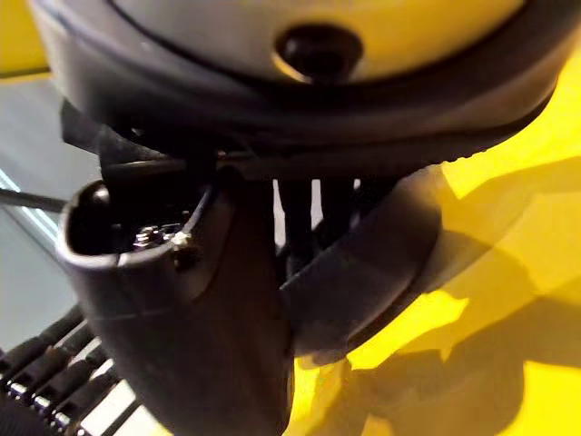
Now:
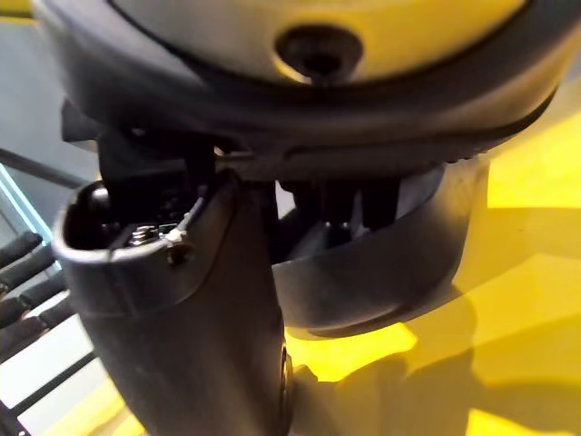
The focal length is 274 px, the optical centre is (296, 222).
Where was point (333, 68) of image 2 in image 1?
on the gripper
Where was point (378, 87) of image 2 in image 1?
on the gripper
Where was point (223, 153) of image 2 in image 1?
on the gripper
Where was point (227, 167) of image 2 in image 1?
on the gripper
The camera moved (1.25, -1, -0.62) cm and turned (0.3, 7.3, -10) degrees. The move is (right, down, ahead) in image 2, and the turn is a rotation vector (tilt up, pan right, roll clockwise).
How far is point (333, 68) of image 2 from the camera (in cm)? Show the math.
Match in image 1: it moves with the camera, so can't triangulate
Depth by eye ≈ 5.3 cm
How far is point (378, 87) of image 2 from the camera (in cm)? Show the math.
Match in image 1: it moves with the camera, so can't triangulate
Depth by eye ≈ 5.3 cm
